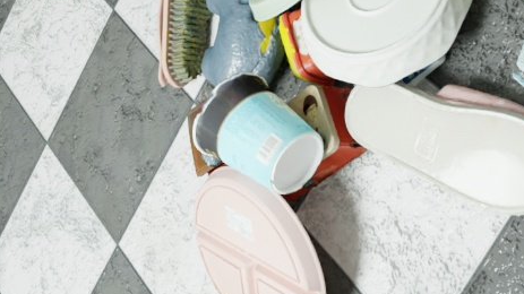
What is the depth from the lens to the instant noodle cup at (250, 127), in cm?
116.8
